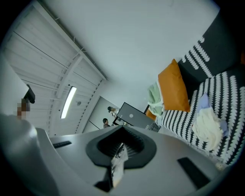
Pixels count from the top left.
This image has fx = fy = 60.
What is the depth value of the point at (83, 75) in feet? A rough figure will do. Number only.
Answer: 5
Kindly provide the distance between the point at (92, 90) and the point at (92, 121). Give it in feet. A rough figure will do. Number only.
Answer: 5
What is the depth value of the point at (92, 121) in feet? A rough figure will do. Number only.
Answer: 9
